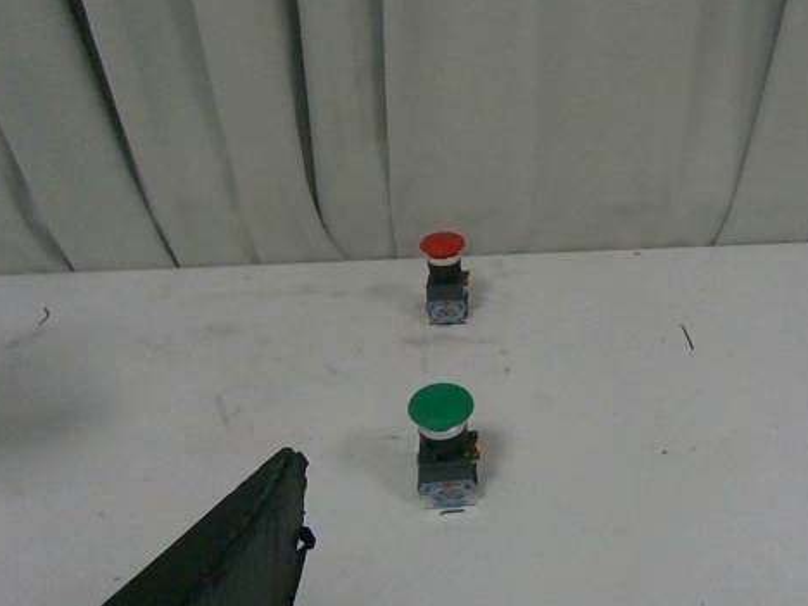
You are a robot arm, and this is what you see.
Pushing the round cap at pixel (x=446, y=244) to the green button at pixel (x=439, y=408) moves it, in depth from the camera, closer
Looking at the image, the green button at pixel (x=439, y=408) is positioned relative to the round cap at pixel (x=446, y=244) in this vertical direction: down.
